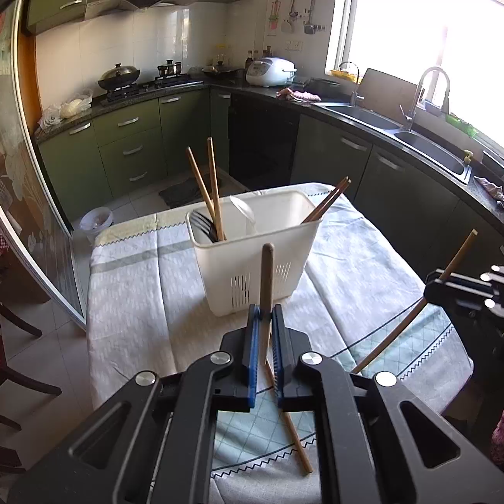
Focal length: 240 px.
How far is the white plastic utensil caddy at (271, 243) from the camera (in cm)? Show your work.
True size ~ 13.6 cm
Edge pixels: (198, 263), (316, 231)
Apparent size = sqrt((316 - 198)**2 + (263 - 231)**2) = 122 px
Distance from the camera = focal length * true size / apparent size = 240 * 13.6 / 122 = 26.8 cm
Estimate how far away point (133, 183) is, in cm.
157.2
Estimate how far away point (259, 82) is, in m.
1.267
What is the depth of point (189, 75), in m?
1.528
